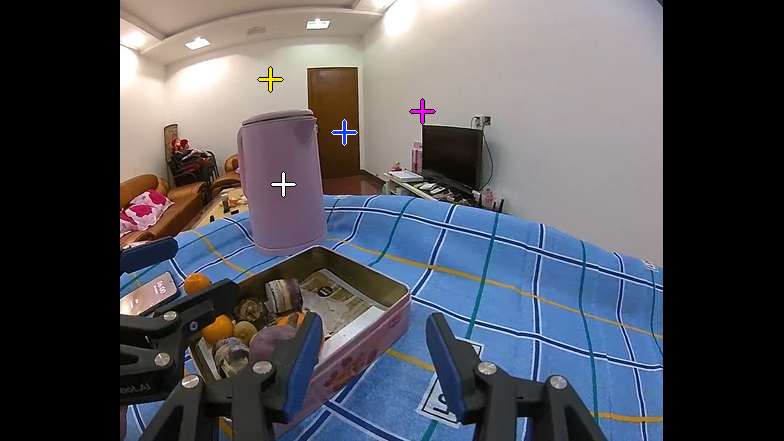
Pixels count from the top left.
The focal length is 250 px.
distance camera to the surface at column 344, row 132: 4283 millimeters
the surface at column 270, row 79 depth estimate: 3446 millimeters
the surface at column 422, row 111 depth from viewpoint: 2478 millimeters
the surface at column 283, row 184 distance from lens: 353 millimeters
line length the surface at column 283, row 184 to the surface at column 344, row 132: 4265 millimeters
